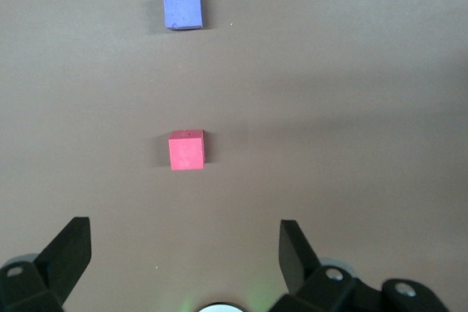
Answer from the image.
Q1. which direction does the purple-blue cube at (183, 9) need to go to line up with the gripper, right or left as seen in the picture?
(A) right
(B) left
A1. (A) right

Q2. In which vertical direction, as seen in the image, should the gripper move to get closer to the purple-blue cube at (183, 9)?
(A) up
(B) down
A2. (A) up

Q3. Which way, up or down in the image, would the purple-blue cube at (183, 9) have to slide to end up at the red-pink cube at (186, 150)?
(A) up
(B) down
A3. (B) down

